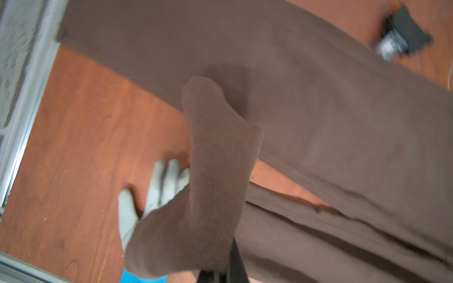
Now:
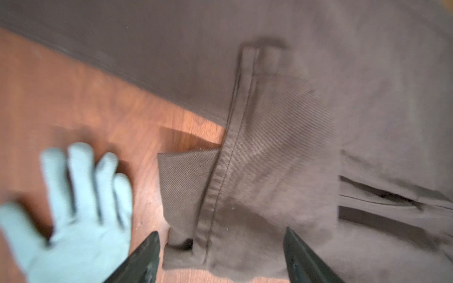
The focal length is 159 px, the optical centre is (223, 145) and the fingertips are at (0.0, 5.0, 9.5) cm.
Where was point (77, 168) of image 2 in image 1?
[170, 174]
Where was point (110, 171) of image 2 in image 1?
[187, 180]
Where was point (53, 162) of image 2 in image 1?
[159, 168]
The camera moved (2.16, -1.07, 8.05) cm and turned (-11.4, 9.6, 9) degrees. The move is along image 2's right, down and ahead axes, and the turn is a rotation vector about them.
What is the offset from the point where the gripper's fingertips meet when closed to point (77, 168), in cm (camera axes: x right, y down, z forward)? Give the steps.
Same point in image 1: (170, 174)
Lens distortion: small
Without the rotation = (170, 174) rotated by (11.4, -9.6, -9) degrees = (143, 153)
Shift in x = 143 − 77 = 66 px
Pixels from centre = 143 − 223 = -80 px
Depth = (focal length × move right − pixels from centre × move ahead) ÷ shift = (159 × 2.16 − (-80) × 8.05) ÷ 66 = (343.44 − (-644)) ÷ 66 = 987.44 ÷ 66 = 15.0 cm
Right of the camera ≈ -13.8 cm
Down from the camera ≈ 2.0 cm
Offset = (right, down, depth) − fingertips = (-13.8, 2.0, 15.0) − (0.0, 5.0, 9.5) = (-13.8, -3.0, 5.5) cm
If I closed now, would that point be between the fingertips? no
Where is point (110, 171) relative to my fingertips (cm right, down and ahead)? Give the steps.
Same point in image 1: (187, 180)
Lens distortion: small
Without the rotation = (187, 180) rotated by (11.4, -9.6, -9) degrees = (163, 156)
Shift in x = 163 − 110 = 53 px
Pixels from centre = 163 − 223 = -60 px
Depth = (focal length × move right − pixels from centre × move ahead) ÷ shift = (159 × 2.16 − (-60) × 8.05) ÷ 53 = (343.44 − (-483)) ÷ 53 = 826.44 ÷ 53 = 15.6 cm
Right of the camera ≈ -11.0 cm
Down from the camera ≈ 2.3 cm
Offset = (right, down, depth) − fingertips = (-11.0, 2.3, 15.6) − (0.0, 5.0, 9.5) = (-11.0, -2.7, 6.1) cm
If I closed now, would that point be between the fingertips? no
